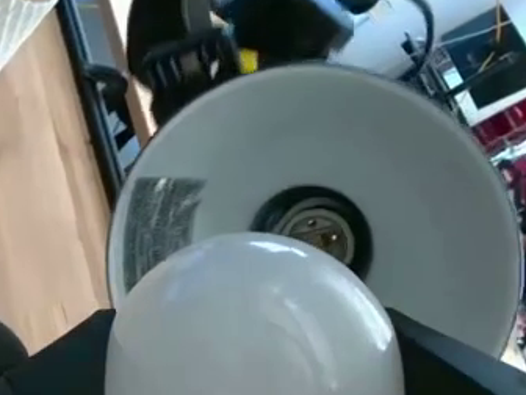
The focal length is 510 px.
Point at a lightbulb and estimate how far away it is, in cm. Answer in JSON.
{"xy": [249, 373], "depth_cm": 8.1}
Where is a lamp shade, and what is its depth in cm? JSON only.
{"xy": [379, 157], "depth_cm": 18.0}
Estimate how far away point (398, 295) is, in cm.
18.8
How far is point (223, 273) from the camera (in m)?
0.09
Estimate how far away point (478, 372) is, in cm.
7.4
